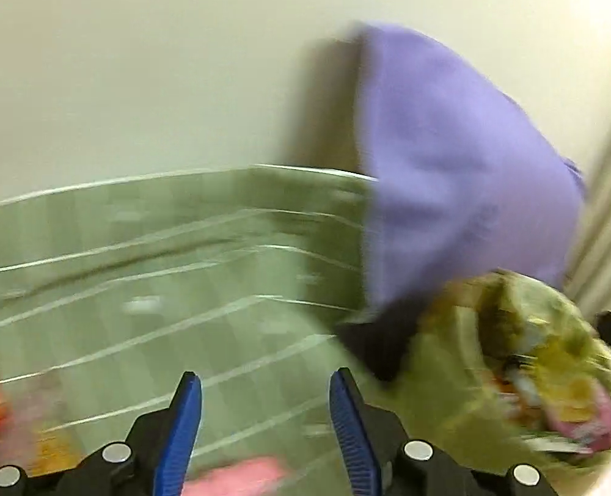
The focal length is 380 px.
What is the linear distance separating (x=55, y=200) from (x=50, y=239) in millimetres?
28

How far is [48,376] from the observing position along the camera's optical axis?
218 mm

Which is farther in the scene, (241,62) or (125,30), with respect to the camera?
(241,62)

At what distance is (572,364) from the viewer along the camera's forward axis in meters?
0.293

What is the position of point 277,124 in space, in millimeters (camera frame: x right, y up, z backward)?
(-23, 115, -334)

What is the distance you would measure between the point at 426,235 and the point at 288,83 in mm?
187

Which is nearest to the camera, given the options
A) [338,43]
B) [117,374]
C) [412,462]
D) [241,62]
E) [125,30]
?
[412,462]

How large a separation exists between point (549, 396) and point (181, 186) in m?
0.359

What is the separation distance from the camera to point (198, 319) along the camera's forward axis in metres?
0.270

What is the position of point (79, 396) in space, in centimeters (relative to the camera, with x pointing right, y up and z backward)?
(-16.3, -10.5, -22.0)

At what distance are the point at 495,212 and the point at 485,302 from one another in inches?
4.35

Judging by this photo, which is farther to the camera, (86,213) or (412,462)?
(86,213)

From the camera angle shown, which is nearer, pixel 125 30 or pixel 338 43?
pixel 125 30

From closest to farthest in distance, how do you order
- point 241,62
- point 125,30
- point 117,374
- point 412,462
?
point 412,462 < point 125,30 < point 117,374 < point 241,62

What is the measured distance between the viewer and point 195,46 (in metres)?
0.242

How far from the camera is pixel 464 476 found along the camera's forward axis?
0.216 ft

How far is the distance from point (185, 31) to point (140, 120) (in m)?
0.076

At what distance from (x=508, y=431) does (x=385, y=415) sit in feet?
0.574

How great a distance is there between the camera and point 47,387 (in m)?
0.213

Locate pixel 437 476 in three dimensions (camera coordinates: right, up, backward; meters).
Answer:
(0.029, -0.046, -0.064)

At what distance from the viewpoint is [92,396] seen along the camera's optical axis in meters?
0.225

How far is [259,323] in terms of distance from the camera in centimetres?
28.7

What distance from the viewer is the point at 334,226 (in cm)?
34.3
